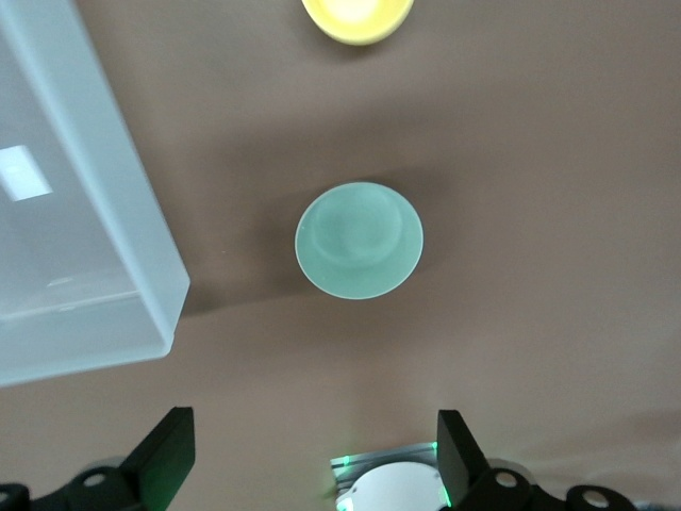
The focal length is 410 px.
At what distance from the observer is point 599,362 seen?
54.5cm

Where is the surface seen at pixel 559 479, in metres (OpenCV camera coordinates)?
(0.362, 0.368, 0.686)

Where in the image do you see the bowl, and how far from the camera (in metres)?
(361,240), 0.435 metres

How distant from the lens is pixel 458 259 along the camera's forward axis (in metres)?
0.451

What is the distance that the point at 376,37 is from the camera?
323 mm

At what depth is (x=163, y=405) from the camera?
0.537 m

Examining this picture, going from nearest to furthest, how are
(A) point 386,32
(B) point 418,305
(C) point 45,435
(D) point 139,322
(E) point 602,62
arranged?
1. (A) point 386,32
2. (E) point 602,62
3. (D) point 139,322
4. (B) point 418,305
5. (C) point 45,435

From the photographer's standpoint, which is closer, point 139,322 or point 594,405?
point 139,322

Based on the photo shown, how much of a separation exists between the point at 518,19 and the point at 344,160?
0.186 meters

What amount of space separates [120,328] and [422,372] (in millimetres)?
356

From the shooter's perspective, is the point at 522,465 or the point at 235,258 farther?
the point at 522,465

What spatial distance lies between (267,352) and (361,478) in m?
0.251

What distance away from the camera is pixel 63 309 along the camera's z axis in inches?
17.74

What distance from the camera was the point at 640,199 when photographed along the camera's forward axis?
0.427 metres

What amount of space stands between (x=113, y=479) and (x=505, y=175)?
0.399 meters

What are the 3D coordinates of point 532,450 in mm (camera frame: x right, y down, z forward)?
(294, 297, 638)

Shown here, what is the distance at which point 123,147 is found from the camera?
0.350 metres

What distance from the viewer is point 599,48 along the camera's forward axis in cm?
35.2

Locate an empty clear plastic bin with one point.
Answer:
(75, 235)
